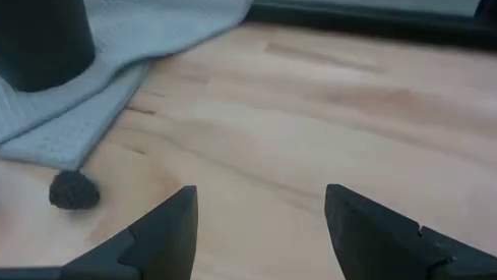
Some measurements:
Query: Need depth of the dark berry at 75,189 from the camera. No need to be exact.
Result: 19 cm.
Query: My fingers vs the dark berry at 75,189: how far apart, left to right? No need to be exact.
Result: 10 cm left.
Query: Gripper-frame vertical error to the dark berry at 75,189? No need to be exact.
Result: 4 cm down.
